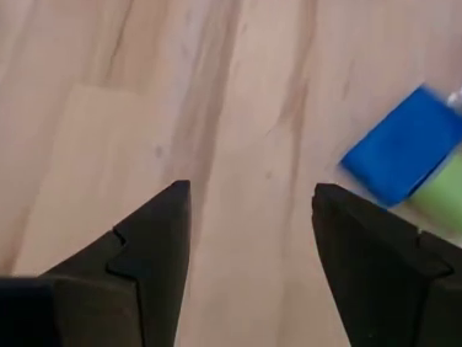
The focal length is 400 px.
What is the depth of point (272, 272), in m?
0.200
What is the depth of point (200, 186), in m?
0.216
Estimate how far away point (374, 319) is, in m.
0.073
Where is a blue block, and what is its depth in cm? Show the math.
Pixel: (391, 161)
Edges: (366, 186), (446, 106)
Size in pixels = sqrt((446 - 366)**2 + (186 - 106)**2) = 113 px
Real size ~ 6.0 cm
Depth = focal length * real size / size in pixels = 400 * 6.0 / 113 = 21.2 cm
